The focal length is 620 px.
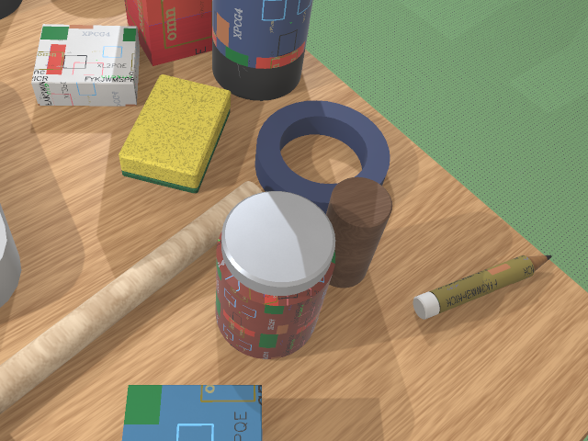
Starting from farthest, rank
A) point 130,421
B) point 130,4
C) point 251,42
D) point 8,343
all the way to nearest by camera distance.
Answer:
point 130,4 → point 251,42 → point 8,343 → point 130,421

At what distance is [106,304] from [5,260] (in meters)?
0.08

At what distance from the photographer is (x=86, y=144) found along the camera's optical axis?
53.7cm

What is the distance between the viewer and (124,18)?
634mm

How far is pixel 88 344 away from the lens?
1.400 feet

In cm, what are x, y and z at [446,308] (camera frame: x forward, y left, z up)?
(47.0, -11.5, -6.6)

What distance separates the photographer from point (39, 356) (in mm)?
402

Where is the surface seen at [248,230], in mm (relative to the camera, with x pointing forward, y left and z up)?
(374, 27, -6)

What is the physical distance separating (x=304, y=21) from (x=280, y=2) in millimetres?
42

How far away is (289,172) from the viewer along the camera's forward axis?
0.51 m

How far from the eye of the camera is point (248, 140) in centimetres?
56.0

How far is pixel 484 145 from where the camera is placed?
1553mm

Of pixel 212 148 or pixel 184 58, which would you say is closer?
pixel 212 148

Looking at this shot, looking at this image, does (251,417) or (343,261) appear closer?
(251,417)

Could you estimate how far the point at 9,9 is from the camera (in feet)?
2.02

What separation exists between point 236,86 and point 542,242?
1.04 m

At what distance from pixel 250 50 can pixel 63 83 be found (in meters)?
0.16
